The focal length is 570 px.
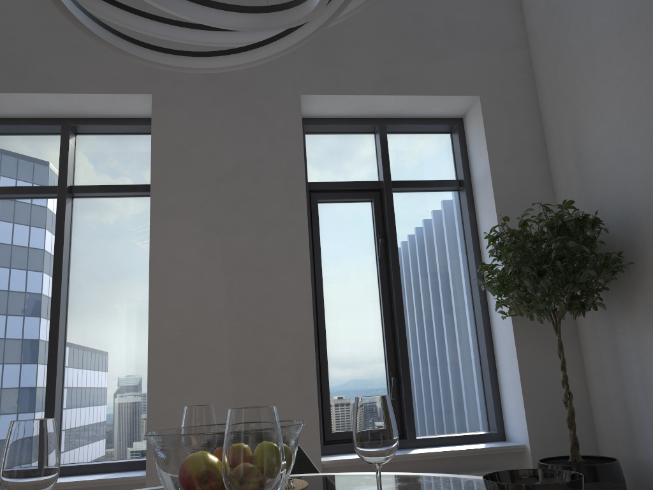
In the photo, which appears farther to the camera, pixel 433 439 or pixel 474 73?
pixel 474 73

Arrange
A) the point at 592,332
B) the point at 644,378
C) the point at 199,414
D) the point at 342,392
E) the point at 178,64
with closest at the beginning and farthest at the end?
the point at 199,414 < the point at 178,64 < the point at 644,378 < the point at 592,332 < the point at 342,392

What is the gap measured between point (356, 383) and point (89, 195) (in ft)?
7.54

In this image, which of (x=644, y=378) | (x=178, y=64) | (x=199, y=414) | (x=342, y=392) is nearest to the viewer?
(x=199, y=414)

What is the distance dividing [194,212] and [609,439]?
9.58 feet

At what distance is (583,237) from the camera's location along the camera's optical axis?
9.93ft

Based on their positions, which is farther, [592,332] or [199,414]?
[592,332]

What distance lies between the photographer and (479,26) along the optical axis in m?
4.25

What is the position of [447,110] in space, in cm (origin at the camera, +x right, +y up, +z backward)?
(91, 102, -428)

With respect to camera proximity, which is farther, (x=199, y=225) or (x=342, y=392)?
(x=342, y=392)

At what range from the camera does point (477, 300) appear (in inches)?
161

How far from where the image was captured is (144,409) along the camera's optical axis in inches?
146

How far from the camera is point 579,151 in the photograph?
3660 mm

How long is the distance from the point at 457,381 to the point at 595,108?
2.02 m

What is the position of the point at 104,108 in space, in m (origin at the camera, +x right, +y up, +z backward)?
(-1.55, 0.95, -3.94)

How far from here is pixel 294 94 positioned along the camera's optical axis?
3919 mm

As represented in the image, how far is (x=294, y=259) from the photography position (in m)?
3.62

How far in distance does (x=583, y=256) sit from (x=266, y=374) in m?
2.00

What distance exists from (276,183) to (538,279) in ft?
5.67

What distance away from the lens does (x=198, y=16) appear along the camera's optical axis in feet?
4.76

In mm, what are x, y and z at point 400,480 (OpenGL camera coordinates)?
(190, -605, -1456)

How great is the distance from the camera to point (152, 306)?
11.3 feet

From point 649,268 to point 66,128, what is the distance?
3.83 meters
